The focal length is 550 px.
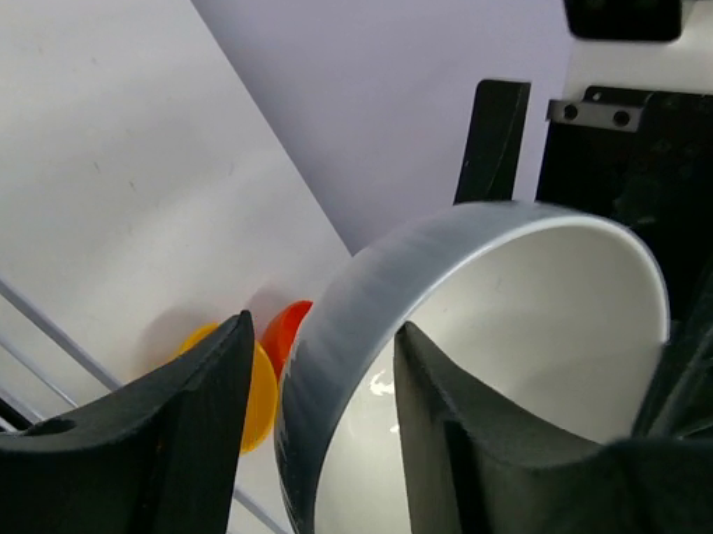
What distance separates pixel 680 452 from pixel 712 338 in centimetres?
15.0

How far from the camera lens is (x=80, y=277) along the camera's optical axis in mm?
445

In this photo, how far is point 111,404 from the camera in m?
0.086

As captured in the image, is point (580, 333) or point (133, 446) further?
point (580, 333)

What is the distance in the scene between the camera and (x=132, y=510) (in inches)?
2.70

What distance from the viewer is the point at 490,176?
0.215m

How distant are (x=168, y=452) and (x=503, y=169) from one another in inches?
6.82

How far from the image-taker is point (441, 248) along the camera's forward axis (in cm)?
12.7

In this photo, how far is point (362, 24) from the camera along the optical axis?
686mm

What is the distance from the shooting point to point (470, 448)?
0.067m

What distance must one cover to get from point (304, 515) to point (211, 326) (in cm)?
42.6

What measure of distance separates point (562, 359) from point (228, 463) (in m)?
0.112

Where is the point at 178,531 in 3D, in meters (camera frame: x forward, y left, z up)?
(0.087, 0.029, -0.043)

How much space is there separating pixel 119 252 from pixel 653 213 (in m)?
0.426

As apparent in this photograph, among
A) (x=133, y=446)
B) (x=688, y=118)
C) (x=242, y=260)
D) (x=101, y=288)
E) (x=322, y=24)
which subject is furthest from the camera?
(x=322, y=24)

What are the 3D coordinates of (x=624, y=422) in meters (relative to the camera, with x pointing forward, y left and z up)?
(0.169, -0.082, -0.048)

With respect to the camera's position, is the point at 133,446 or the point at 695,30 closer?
the point at 133,446

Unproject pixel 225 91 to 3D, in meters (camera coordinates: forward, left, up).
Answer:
(0.689, 0.166, 0.223)

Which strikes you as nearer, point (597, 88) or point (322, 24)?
point (597, 88)

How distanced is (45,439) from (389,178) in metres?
0.729

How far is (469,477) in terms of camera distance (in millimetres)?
63

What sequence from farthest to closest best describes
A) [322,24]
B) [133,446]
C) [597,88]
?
[322,24] → [597,88] → [133,446]

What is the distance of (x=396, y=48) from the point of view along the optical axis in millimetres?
687
